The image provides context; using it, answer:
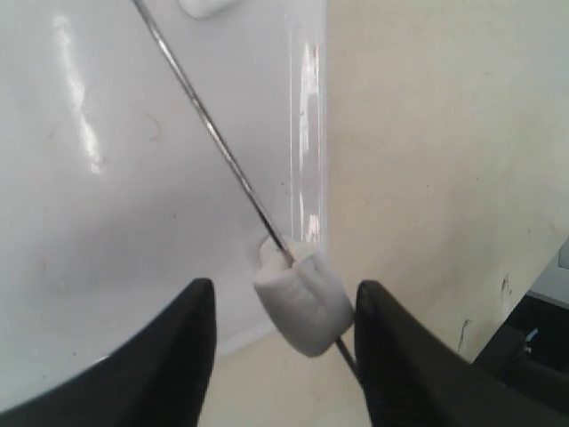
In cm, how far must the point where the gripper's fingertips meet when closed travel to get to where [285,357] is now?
13.5

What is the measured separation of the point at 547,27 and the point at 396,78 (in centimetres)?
31.3

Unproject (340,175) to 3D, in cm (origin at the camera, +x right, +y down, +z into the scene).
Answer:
(3.4, -1.0, 25.6)

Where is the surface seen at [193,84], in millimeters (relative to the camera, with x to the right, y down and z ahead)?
(-37, -45, 178)

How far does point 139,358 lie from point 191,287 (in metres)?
0.031

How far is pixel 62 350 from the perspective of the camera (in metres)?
0.155

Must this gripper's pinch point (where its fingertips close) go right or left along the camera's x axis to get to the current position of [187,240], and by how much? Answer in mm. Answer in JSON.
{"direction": "left", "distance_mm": 42}

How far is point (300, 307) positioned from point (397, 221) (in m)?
0.215

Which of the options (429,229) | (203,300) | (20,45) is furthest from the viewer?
(429,229)

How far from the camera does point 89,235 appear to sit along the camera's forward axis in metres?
0.157

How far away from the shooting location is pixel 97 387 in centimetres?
6.8

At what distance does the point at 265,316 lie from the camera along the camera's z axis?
0.728ft

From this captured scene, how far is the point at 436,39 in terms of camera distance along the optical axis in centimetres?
31.7

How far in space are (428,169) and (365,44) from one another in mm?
119

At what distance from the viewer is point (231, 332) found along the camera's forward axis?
207 millimetres

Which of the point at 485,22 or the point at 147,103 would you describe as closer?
the point at 147,103

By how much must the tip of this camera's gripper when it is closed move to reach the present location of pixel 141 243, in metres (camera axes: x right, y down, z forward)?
(-0.057, -0.012, 0.051)

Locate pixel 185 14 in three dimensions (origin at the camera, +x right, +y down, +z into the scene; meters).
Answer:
(-0.038, -0.070, 0.173)

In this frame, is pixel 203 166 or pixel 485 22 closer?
pixel 203 166

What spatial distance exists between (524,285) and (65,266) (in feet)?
1.805

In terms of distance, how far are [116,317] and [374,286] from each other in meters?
0.106

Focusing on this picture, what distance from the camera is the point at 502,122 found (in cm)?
43.1

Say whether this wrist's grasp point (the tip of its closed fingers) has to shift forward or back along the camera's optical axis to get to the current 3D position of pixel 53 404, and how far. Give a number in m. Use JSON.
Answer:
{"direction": "back", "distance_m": 0.057}

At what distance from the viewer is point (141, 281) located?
17.3 cm

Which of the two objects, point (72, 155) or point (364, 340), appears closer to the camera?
point (364, 340)

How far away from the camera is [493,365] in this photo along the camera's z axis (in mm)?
446

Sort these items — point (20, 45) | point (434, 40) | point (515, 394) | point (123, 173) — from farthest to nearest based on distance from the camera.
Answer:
point (434, 40) > point (123, 173) > point (20, 45) > point (515, 394)
